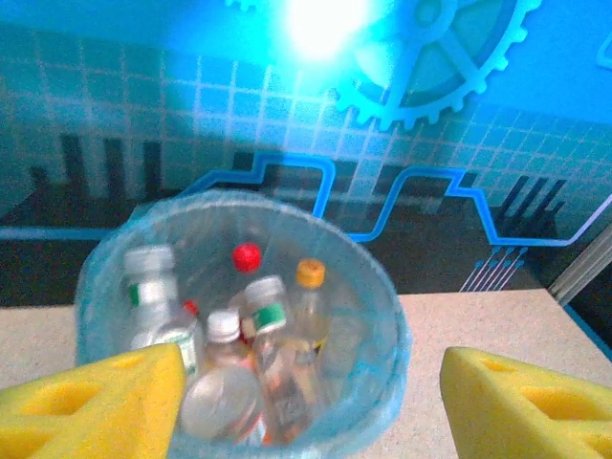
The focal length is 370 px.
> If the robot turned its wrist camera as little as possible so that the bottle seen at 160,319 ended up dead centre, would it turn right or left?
left
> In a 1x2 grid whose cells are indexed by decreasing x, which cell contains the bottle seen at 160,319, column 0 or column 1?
column 1
